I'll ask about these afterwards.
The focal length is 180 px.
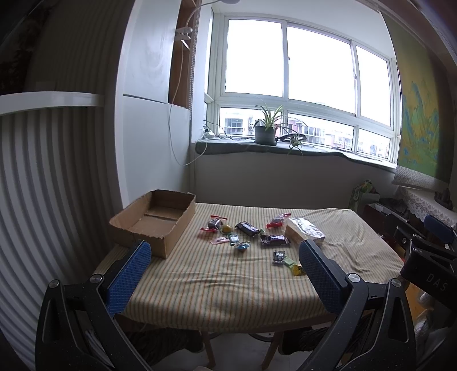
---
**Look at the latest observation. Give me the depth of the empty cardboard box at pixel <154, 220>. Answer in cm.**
48.9 cm

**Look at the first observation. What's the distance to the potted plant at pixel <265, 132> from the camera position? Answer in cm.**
95.6 cm

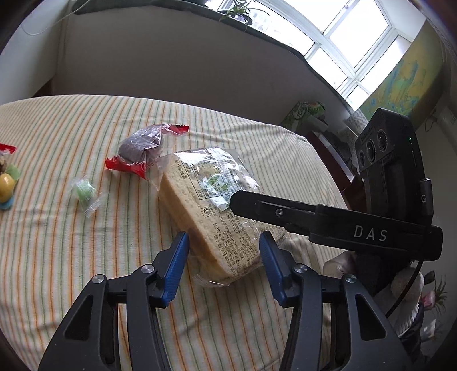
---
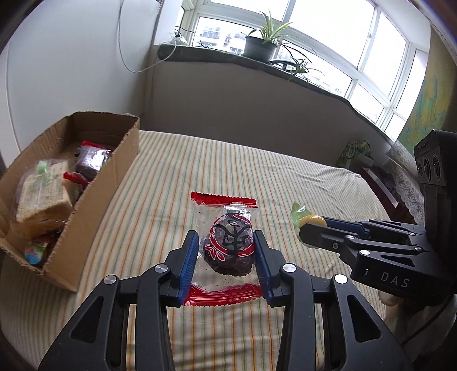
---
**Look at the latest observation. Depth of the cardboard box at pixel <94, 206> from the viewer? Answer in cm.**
13.9 cm

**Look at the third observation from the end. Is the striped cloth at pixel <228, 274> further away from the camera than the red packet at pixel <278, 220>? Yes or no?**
no

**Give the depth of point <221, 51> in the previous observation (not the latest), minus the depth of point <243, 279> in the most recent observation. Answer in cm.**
35.9 cm

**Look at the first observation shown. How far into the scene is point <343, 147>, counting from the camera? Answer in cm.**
152.8 cm

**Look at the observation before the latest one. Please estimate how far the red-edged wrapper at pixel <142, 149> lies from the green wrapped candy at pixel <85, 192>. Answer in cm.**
5.8 cm

